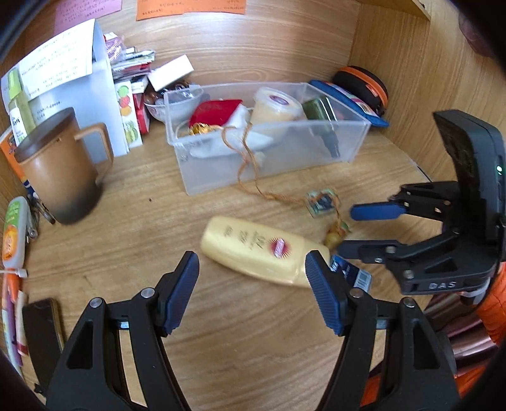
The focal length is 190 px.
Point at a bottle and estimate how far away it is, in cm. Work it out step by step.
Position in the image: (266, 253)
Endpoints: (257, 277), (272, 228)
Apparent size = √((272 - 257)² + (277 - 228)²) = 51 px
True size ≈ 4.1 cm
Depth = focal length · true size / apparent size = 190 · 4.1 / 51 = 15.3 cm
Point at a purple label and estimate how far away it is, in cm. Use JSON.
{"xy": [280, 100], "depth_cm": 23.6}
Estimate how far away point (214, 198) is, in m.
0.20
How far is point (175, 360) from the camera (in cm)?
10.0
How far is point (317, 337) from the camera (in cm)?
12.1
